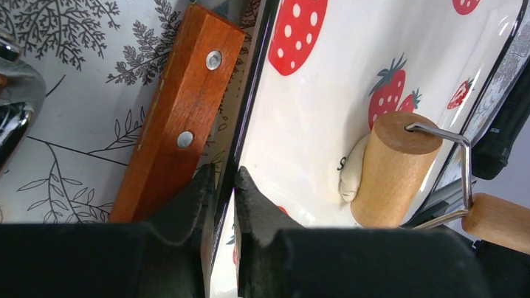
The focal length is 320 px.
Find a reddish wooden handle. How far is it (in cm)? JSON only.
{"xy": [192, 85], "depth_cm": 11.3}
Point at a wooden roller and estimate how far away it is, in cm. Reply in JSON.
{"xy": [401, 150], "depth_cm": 21.1}
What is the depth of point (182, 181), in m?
0.128
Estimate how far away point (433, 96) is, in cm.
30.2
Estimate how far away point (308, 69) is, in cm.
16.9
